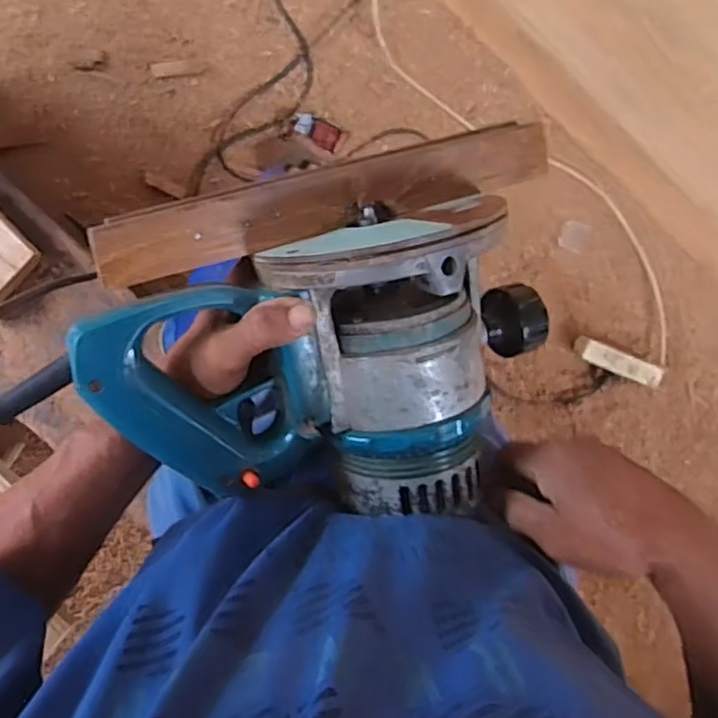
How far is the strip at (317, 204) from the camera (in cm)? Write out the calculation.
Edge pixels: (93, 259), (546, 143)
Real size ≈ 28.5 cm
Apparent size = √((546 - 93)² + (259 - 143)²) = 468 px
Focal length ≈ 650 px
Distance = focal length × real size / apparent size = 650 × 28.5 / 468 = 39.6 cm
